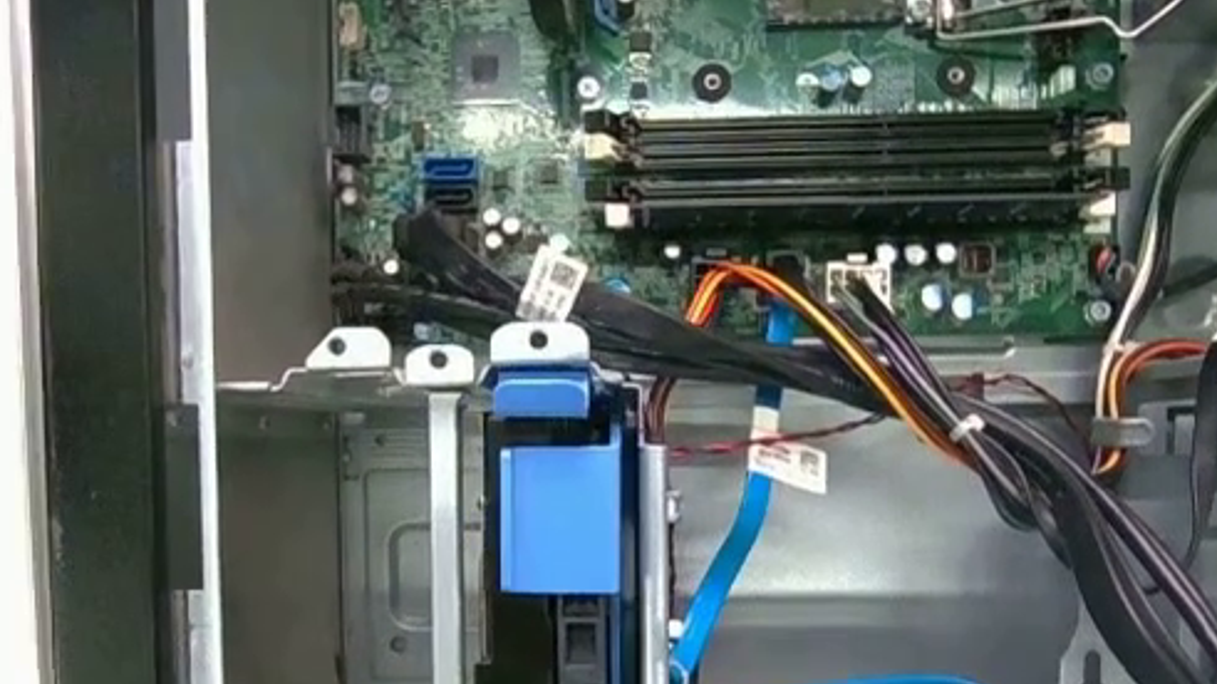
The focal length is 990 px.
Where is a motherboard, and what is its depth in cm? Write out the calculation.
Location: (655, 75)
Opposite edges: (338, 107), (1116, 107)
Size in the image = 1116 - 338 = 778 px
Actual size ≈ 24.1 cm
Depth = focal length × actual size / size in the image = 990 × 24.1 / 778 = 30.7 cm
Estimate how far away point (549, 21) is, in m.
0.277
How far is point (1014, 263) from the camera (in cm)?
30.5
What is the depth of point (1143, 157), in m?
0.309
